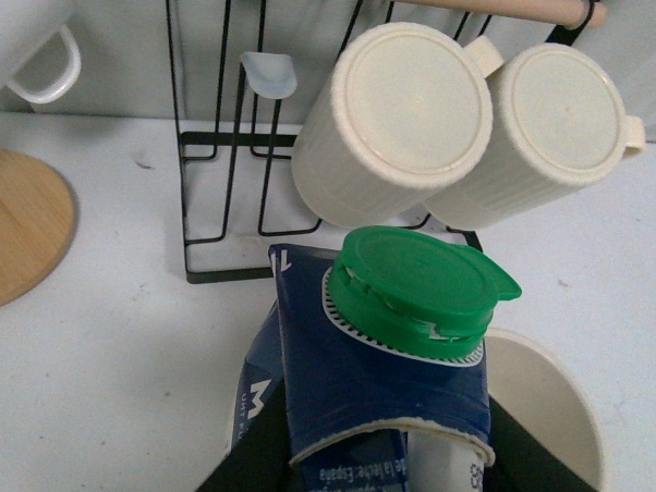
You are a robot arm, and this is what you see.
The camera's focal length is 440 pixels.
Q1. Compare the point at x=409, y=69 with the point at x=653, y=417: which one is closer to the camera? Reply in plain English.
A1. From the camera's viewpoint, the closer of the point at x=409, y=69 and the point at x=653, y=417 is the point at x=409, y=69.

Q2. Using depth, how far is the point at x=201, y=285 from the green cap @ x=418, y=284? Reply in plain English.
A2. Straight-line distance, the point at x=201, y=285 to the green cap @ x=418, y=284: 9.1 in.

Q3. How much is the distance from the point at x=409, y=69 to the point at x=595, y=483? Reply in plain English.
A3. The point at x=595, y=483 lies at a distance from the point at x=409, y=69 of about 8.3 in.

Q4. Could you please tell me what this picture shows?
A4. It shows a dark blue carton with a green cap held in front of a black wire rack with two white cups on it, above a white surface.

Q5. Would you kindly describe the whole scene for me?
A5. A dark blue carton with a green lid is in the foreground, close to the camera. Behind it, two white cups rest upside down on a black wire rack, with another white cup at the upper left and a round wooden piece at the left edge. Everything is set on or above a white surface, and a pale round container is partly visible at the lower right.

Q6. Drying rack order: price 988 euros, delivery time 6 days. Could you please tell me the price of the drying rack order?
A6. It is 988 euros.

Q7. How much distance separates the camera from the green cap @ x=418, y=284? Reply in plain English.
A7. The distance between the lens and the green cap @ x=418, y=284 is 2.9 in.

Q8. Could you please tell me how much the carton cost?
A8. I'm afraid the photo can't tell me what it cost.

